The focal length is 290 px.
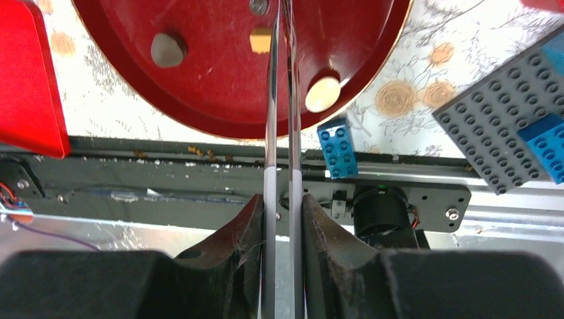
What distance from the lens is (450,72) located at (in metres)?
0.269

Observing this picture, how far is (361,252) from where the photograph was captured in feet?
0.236

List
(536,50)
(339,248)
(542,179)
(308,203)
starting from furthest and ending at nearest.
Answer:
(542,179)
(536,50)
(308,203)
(339,248)

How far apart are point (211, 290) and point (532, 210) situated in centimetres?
41.5

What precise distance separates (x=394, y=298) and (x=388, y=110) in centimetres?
29.3

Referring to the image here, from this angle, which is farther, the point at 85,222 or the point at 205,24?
the point at 85,222

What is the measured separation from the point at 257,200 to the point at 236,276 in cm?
6.7

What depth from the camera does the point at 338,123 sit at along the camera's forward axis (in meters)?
0.302

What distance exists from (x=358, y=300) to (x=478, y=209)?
0.373 metres

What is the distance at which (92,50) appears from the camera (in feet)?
1.036

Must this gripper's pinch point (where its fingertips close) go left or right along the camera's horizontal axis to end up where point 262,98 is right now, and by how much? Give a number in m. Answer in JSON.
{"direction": "left", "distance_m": 0.023}

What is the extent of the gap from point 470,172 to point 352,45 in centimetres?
20.1

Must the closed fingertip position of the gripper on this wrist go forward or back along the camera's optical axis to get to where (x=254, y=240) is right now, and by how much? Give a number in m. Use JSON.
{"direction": "back", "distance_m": 0.056}

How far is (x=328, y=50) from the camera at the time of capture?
27.3 centimetres

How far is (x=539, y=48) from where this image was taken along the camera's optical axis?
0.240 meters

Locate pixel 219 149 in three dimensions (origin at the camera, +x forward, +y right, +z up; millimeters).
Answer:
(379, -86, 18)

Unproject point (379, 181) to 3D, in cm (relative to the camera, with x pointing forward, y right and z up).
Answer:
(34.3, 11.3, -2.2)

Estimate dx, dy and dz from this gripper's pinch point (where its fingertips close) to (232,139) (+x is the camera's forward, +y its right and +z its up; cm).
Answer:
(16.6, -5.6, 4.4)

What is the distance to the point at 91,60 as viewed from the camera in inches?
12.70

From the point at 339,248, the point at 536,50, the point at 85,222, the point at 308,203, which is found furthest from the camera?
the point at 85,222

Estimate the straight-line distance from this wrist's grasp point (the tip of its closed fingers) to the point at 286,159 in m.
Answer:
0.211

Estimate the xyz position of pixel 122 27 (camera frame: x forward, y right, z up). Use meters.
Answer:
(0.292, -0.167, 0.139)

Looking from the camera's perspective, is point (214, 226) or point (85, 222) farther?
point (85, 222)

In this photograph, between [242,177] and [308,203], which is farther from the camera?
[242,177]

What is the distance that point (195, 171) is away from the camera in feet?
1.269

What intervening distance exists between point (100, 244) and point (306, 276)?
53.8 centimetres

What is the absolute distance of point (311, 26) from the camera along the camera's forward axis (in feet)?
0.866
